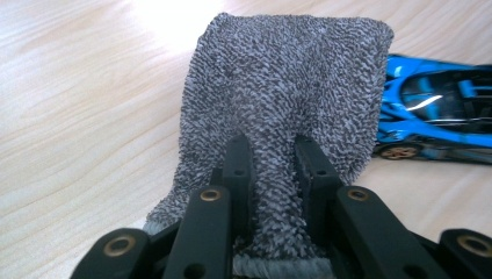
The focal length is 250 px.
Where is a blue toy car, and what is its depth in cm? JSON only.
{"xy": [436, 107], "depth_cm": 14.6}
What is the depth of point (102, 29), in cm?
20.4
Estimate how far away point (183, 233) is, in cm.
5.7
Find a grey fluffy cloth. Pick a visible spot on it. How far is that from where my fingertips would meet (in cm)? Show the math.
Where the fingertips would meet: at (267, 156), depth ≈ 11.4 cm
Grey fluffy cloth: at (286, 78), depth ≈ 9.8 cm
Ahead = object depth − fingertip depth = 9.8 − 11.4 = -1.6 cm
Right of the fingertips ≈ 0.6 cm
Down from the fingertips ≈ -3.1 cm
Straight-line distance = √(ahead² + right² + down²) = √((-1.6)² + 0.6² + (-3.1)²) = 3.5 cm
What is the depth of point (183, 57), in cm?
19.3
